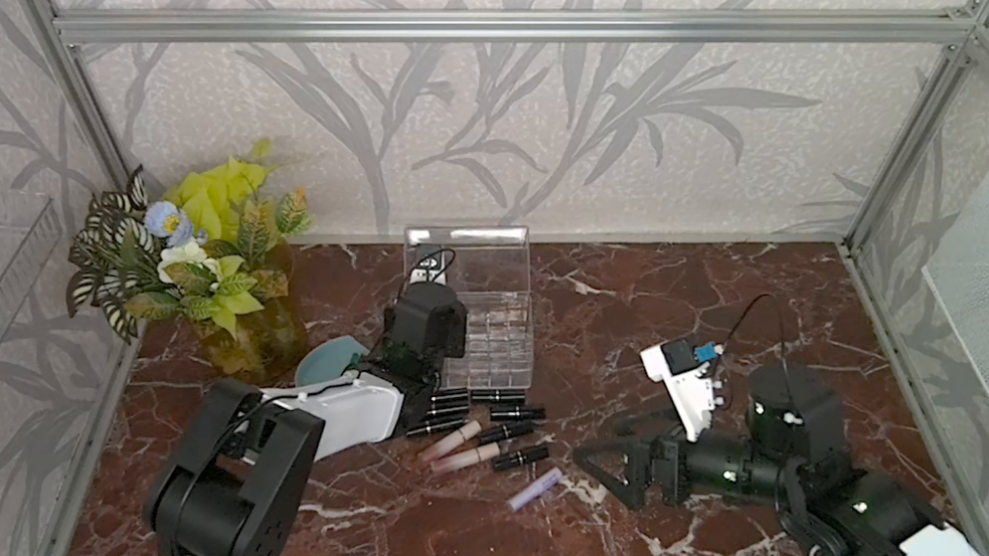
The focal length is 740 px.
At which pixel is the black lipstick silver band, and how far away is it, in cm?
(508, 462), 96.7 cm
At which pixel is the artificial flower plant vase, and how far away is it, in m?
(210, 250), 0.908 m
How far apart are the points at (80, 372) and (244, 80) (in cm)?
48.0
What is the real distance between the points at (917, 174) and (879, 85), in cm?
16.2
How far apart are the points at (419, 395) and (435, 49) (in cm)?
51.1
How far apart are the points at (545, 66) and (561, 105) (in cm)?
6.7
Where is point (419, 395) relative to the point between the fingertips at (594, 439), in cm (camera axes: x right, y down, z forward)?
-17.6, -4.0, 3.0
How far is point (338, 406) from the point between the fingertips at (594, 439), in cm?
26.1
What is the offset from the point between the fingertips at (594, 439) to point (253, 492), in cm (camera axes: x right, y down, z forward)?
-27.7, -0.1, -20.8
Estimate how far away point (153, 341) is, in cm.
110.6
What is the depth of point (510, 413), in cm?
100.9
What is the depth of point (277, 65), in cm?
102.8
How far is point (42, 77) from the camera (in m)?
0.970
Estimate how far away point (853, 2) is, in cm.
96.6
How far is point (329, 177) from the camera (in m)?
1.176
